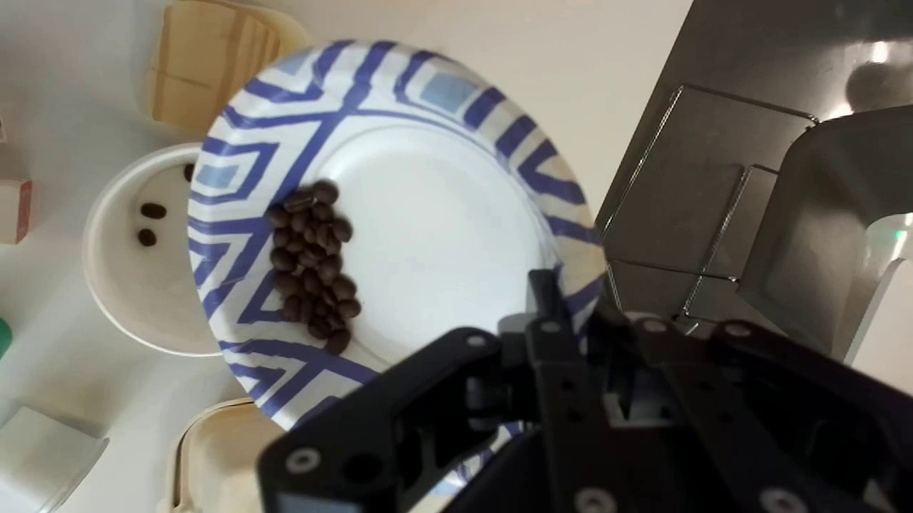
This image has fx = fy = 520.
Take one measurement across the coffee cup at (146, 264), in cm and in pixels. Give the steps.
True size ≈ 7.5 cm
Edge pixels: (136, 161), (155, 349)
Size in pixels = sqrt((155 - 136)^2 + (349 - 161)^2) = 189 px
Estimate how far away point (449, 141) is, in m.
0.184
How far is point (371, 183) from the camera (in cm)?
20.4
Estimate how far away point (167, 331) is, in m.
0.226
